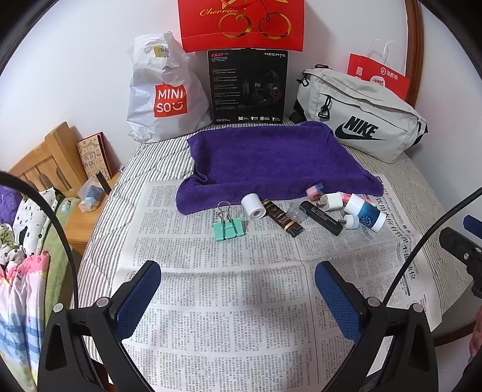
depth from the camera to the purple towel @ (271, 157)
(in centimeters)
Around 38.5 centimeters.

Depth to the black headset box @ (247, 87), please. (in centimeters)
Somewhere near 42.5 centimeters.

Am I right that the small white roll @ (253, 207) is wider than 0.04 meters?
Nope

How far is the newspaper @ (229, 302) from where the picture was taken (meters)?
0.198 meters.

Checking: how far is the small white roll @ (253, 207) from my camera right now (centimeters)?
Depth: 27.1 centimeters.

